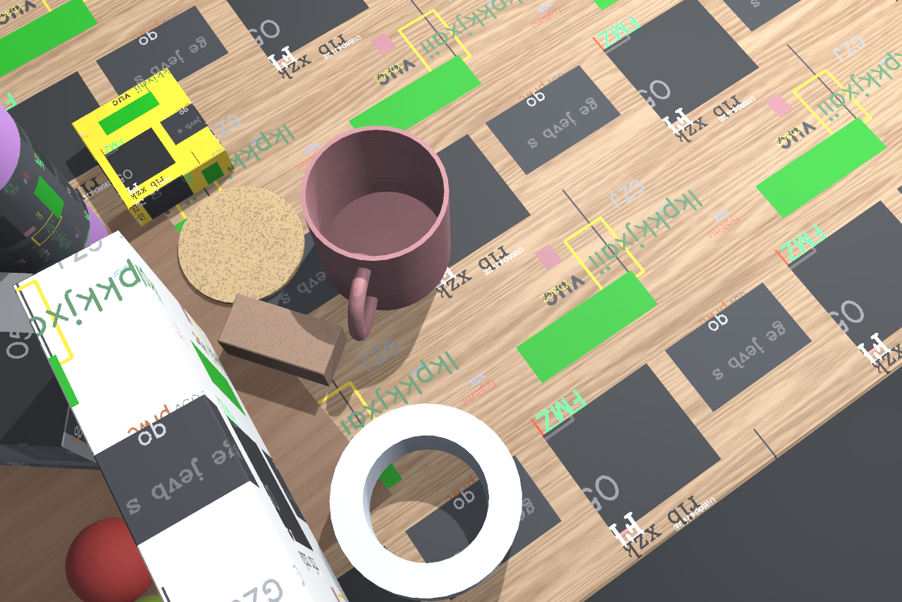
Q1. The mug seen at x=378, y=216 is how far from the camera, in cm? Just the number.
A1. 70.0

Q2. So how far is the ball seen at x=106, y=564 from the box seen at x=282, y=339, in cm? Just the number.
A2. 17.1

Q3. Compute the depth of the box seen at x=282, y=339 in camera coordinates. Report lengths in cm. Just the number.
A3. 64.0

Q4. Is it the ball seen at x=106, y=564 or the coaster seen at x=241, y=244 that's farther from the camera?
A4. coaster

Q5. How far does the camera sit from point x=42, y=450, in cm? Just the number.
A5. 58.2

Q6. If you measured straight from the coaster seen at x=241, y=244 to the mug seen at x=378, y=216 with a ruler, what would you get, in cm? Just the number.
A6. 9.9

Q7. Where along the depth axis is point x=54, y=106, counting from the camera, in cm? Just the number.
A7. 73.6

